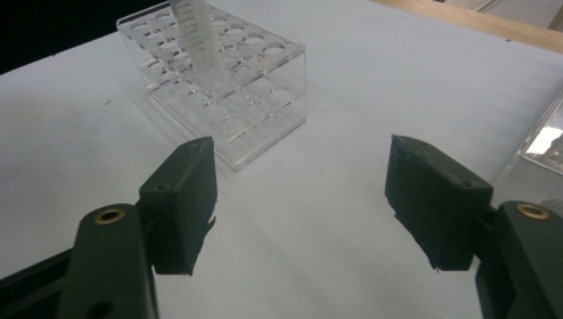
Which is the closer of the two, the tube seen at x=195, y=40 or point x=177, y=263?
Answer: point x=177, y=263
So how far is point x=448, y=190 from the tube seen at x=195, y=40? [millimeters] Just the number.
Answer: 166
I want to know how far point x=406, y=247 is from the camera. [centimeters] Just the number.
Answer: 17.9
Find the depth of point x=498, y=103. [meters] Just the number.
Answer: 0.258
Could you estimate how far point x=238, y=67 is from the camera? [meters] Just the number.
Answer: 0.201
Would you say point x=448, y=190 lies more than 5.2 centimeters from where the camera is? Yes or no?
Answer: yes
